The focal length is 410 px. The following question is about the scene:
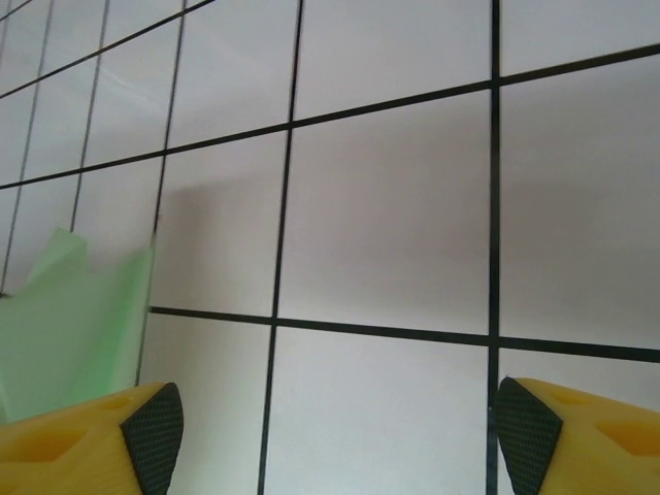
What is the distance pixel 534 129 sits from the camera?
5.90 inches

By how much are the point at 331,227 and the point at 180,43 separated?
0.600 feet

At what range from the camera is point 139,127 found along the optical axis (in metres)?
0.281

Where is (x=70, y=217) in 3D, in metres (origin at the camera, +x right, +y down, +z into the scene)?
(-0.199, -0.027, 0.310)

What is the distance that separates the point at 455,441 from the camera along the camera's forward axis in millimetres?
148

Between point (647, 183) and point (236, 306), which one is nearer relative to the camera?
point (647, 183)

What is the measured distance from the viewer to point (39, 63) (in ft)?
1.254

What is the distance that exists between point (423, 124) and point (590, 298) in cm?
9.3

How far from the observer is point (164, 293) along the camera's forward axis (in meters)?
0.241

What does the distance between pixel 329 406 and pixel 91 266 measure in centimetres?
20.8

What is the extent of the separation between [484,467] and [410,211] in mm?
99

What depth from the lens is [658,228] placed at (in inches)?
5.00

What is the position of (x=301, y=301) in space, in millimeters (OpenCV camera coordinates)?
(-13, 23, 191)

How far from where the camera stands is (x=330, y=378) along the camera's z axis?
6.98 inches

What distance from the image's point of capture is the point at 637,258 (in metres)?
0.129

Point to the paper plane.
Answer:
(71, 320)

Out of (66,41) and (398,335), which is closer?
(398,335)

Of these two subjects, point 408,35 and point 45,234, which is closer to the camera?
point 408,35
